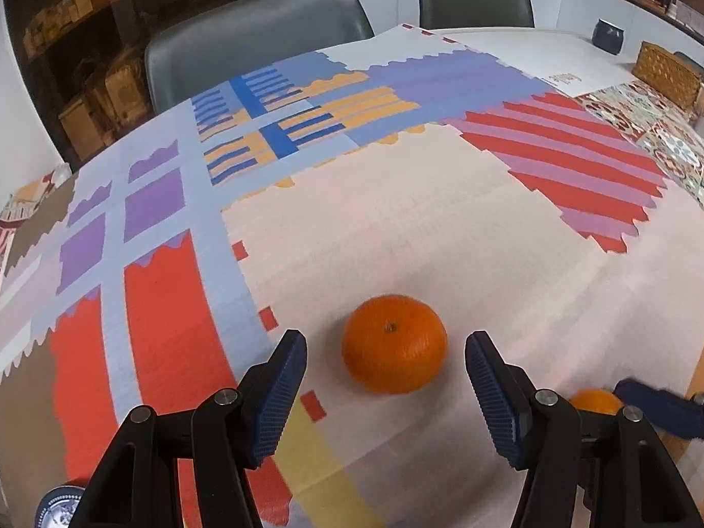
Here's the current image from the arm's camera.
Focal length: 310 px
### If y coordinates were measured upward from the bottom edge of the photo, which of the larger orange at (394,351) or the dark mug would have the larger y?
The dark mug

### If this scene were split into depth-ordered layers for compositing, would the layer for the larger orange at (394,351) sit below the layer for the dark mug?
No

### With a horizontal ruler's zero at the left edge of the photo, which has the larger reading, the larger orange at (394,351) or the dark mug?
The dark mug

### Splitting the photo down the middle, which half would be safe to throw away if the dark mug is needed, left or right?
Left

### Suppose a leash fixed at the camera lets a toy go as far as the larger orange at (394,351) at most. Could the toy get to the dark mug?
No

